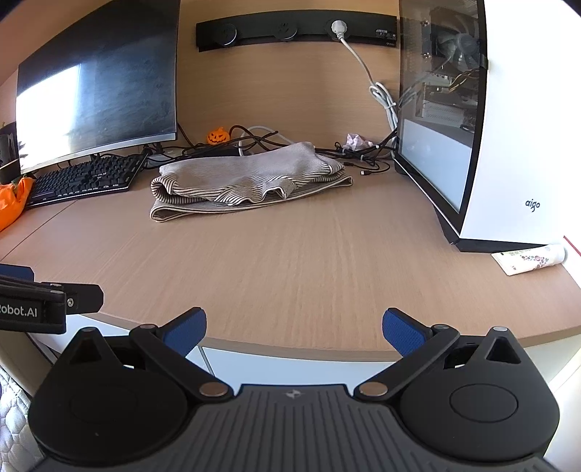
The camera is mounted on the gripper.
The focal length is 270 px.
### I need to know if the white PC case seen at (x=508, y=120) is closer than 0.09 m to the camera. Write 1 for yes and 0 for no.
0

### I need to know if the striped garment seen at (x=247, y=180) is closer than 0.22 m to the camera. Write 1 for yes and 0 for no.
0

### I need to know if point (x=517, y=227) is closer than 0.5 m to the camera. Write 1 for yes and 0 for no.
1

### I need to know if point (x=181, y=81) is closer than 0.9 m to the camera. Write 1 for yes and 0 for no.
1

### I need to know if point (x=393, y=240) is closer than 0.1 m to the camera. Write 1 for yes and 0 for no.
0

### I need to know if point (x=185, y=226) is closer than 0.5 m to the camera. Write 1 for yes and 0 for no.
1

